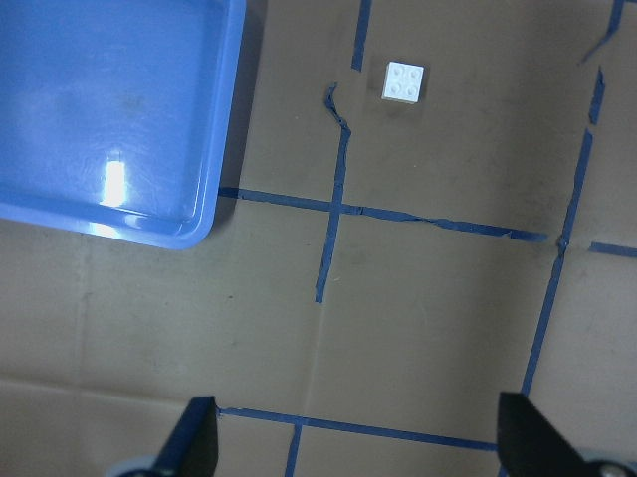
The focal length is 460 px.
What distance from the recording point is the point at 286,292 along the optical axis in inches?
19.08

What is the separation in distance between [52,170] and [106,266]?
0.359 ft

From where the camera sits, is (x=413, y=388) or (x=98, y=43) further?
(x=413, y=388)

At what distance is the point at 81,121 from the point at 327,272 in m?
0.286

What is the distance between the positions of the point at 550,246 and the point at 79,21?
1.689ft

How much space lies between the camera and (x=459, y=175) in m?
0.463

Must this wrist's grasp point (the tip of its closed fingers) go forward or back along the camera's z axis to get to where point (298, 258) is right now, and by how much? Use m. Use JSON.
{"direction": "forward", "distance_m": 0.318}

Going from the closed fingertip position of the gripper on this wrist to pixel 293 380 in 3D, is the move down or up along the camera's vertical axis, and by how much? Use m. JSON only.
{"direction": "down", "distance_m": 0.096}

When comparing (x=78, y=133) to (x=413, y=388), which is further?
(x=413, y=388)

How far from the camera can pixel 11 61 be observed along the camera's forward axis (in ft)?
1.451

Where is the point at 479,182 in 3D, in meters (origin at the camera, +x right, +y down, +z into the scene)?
(0.159, -0.057, 0.464)

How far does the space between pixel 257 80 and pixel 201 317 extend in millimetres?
248

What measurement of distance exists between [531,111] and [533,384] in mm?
289

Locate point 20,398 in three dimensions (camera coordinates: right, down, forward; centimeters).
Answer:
(-33.1, 17.7, 50.8)

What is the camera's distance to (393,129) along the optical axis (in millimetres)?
455

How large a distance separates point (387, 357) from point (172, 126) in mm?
325

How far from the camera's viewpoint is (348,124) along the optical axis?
0.454 meters

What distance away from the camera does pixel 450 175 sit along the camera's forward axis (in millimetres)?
463

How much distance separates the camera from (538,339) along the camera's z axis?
19.48 inches

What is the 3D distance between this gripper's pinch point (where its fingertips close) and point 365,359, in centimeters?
34.8

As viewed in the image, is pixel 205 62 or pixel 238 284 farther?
pixel 238 284

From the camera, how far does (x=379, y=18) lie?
43.7 cm

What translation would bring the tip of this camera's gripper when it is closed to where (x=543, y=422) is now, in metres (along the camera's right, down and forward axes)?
(0.048, -0.008, -0.037)

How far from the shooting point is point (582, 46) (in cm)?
44.2

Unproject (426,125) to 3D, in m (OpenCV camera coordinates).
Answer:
(0.104, -0.111, 0.454)
